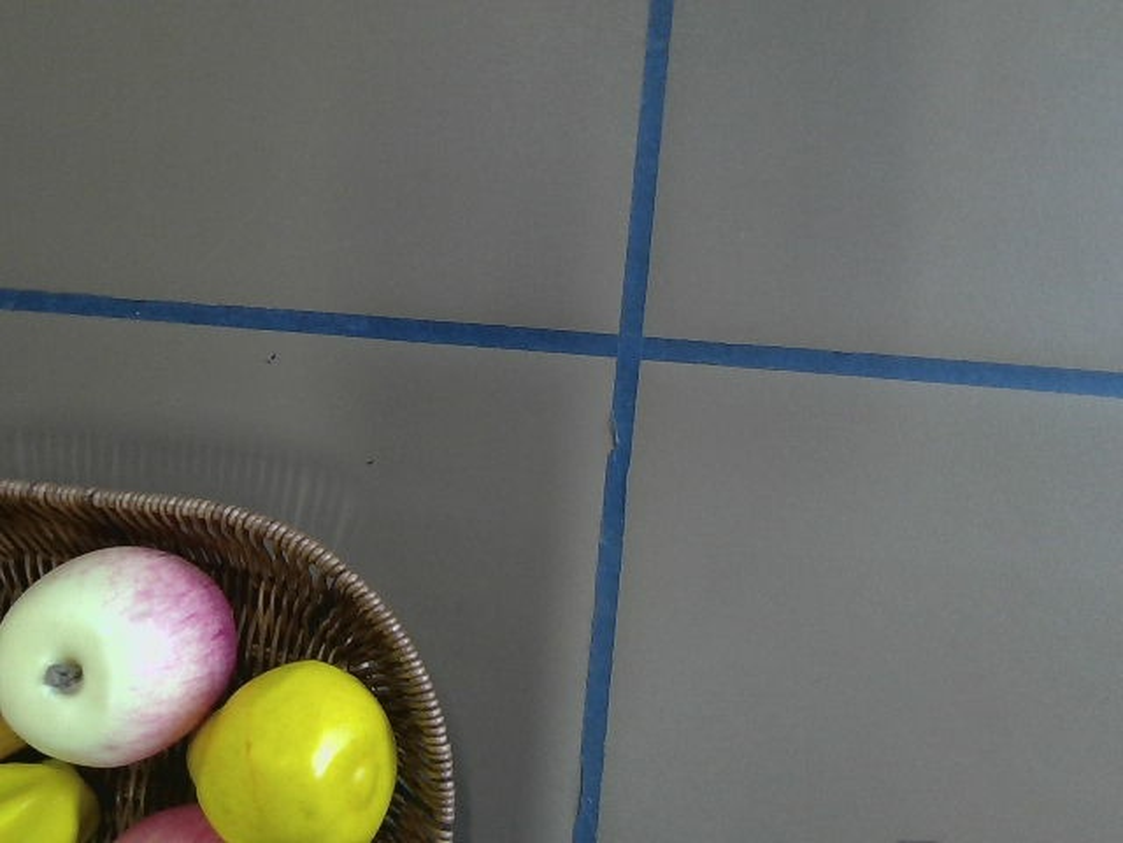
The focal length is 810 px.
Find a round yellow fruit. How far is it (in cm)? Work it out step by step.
Pixel: (293, 763)
Edge pixels: (188, 751), (395, 751)
Size in pixels = 395 - 188 = 207 px
Real size ≈ 7.5 cm
Depth = focal length * real size / size in pixels = 810 * 7.5 / 207 = 29.3 cm
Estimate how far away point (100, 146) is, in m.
0.37
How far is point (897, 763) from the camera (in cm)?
33.7
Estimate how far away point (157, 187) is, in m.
0.37
